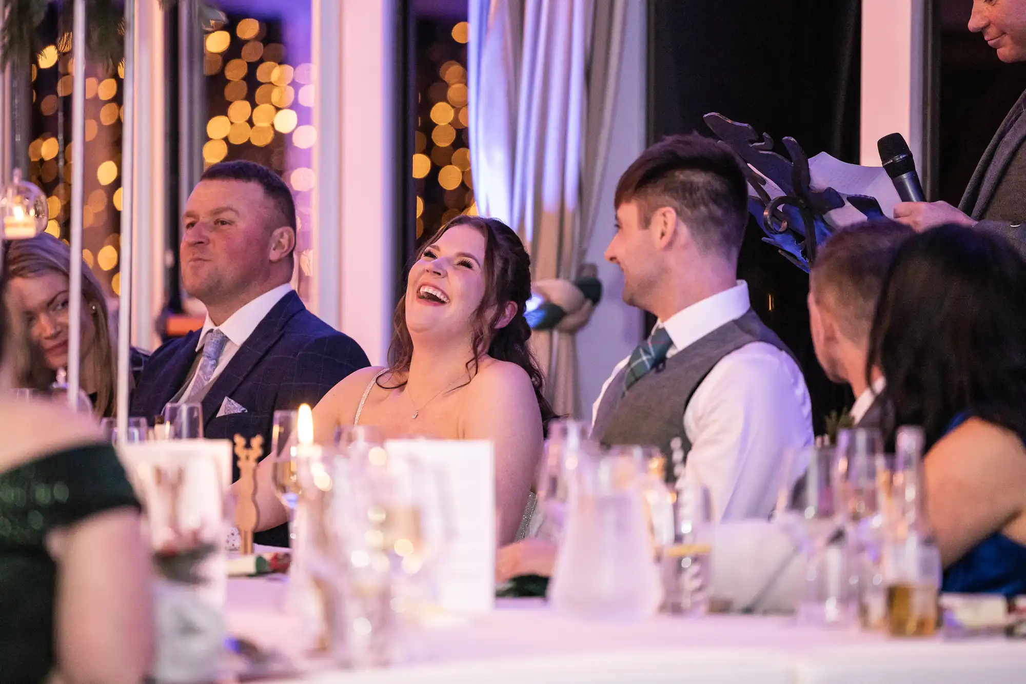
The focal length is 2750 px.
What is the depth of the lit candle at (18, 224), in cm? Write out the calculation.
Edge pixels: (19, 205), (19, 239)
True size ≈ 9.9 cm
Apparent size = 239 - 205 = 34 px
Depth = focal length × true size / apparent size = 2750 × 9.9 / 34 = 800.7 cm
